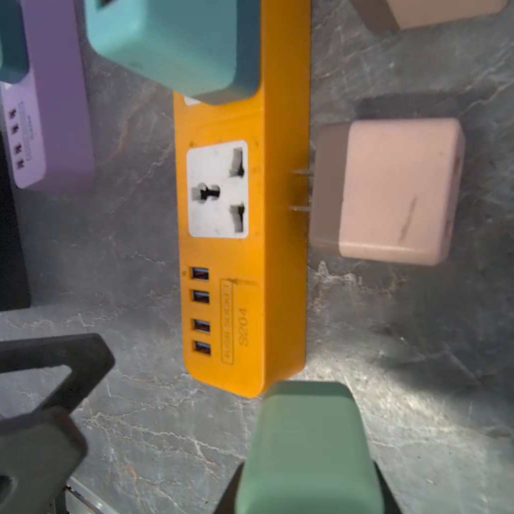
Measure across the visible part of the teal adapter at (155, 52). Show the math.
Actual size ≈ 4.9 cm
Edges: (97, 52), (259, 52)
Apparent size = 259 - 97 = 162 px
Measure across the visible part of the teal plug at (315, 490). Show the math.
Actual size ≈ 2.5 cm
Edges: (238, 490), (381, 490)
Apparent size = 381 - 238 = 143 px
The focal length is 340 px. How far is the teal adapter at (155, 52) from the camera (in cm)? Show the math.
Distance from the camera = focal length * actual size / apparent size = 340 * 4.9 / 162 = 10.3 cm
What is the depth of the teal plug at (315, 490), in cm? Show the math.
Distance from the camera = focal length * actual size / apparent size = 340 * 2.5 / 143 = 5.9 cm
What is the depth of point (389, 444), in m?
0.141
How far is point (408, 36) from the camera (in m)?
0.120
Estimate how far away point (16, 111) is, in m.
0.227
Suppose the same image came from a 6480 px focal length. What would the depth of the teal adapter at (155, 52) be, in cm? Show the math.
Distance from the camera = focal length * actual size / apparent size = 6480 * 4.9 / 162 = 196.0 cm
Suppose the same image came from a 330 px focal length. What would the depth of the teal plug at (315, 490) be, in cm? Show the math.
Distance from the camera = focal length * actual size / apparent size = 330 * 2.5 / 143 = 5.8 cm
